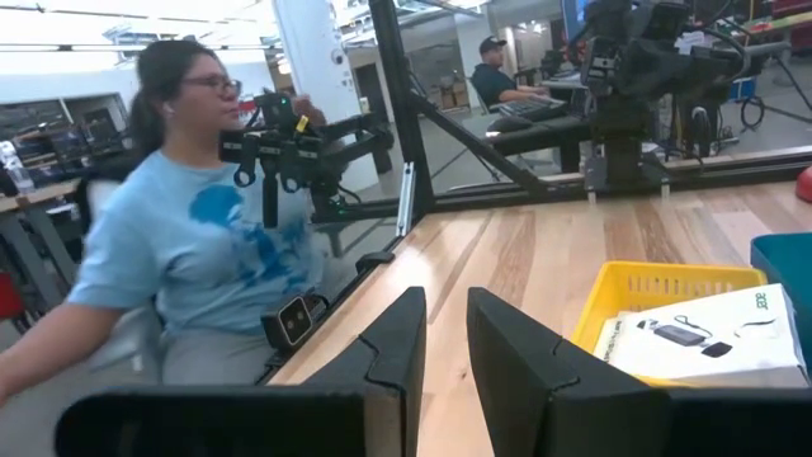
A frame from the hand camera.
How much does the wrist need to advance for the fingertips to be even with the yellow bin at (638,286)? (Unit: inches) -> around 8.7in
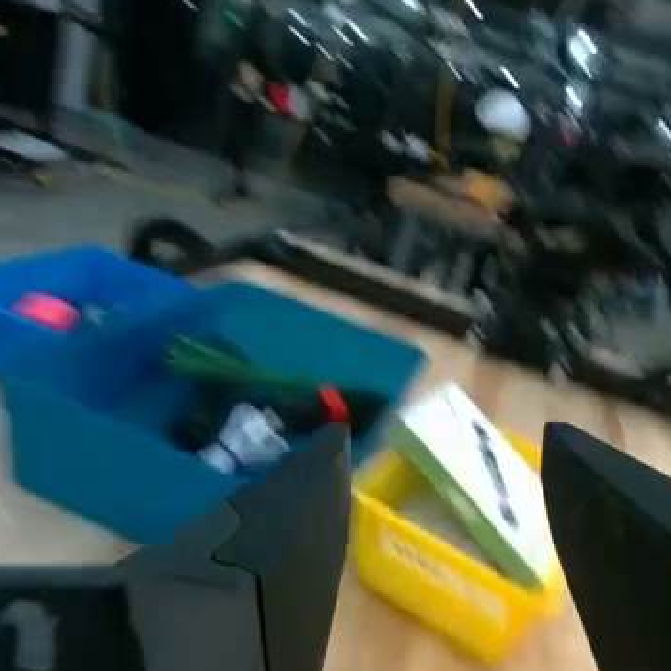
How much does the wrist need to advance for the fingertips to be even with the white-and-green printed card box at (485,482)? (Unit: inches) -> around 8.6in
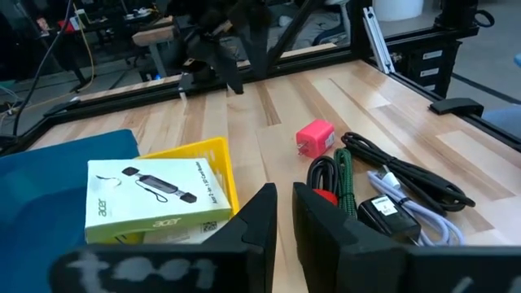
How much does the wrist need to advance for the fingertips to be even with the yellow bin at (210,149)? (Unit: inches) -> around 7.5in
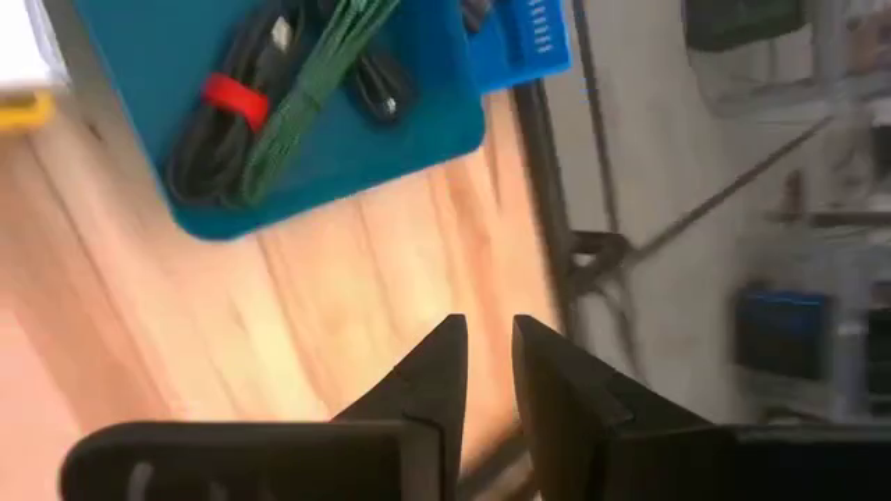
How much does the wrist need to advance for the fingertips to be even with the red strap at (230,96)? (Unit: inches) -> around 5.9in
